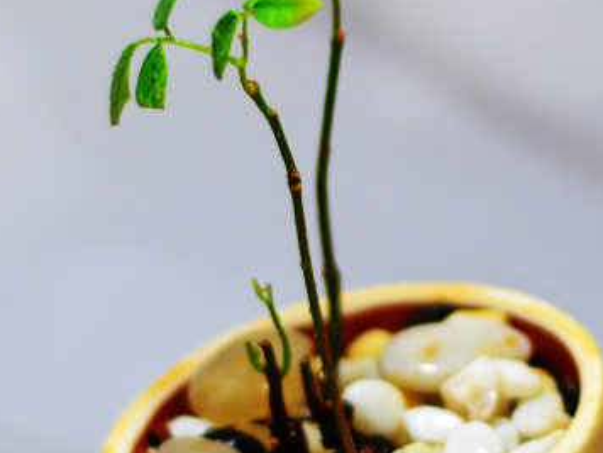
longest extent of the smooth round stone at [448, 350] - 0.026 m
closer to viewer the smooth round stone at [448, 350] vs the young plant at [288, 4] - The young plant
